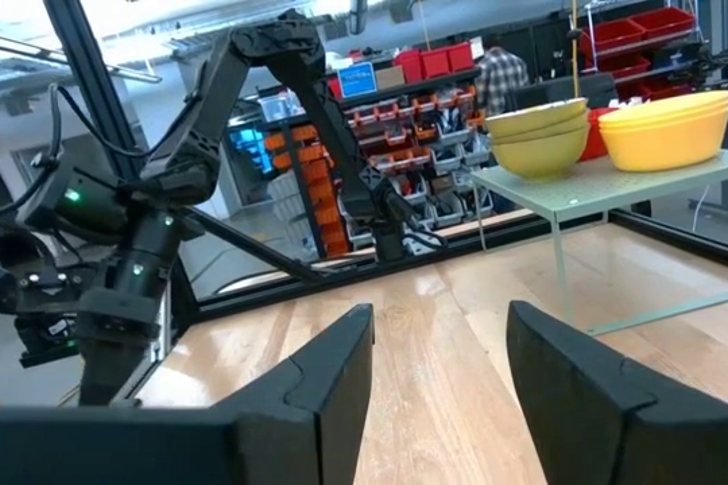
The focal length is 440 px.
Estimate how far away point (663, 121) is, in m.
0.393
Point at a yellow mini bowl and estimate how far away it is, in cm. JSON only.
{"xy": [666, 108], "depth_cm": 40.2}
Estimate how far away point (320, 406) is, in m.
0.060
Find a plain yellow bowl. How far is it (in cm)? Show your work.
Pixel: (537, 159)
Opposite edges: (500, 164), (582, 150)
Apparent span = sqrt((582 - 500)^2 + (164 - 150)^2) = 83 px
True span: about 9.1 cm
Depth = focal length * true span / apparent span = 440 * 9.1 / 83 = 48.2 cm
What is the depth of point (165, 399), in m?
0.511
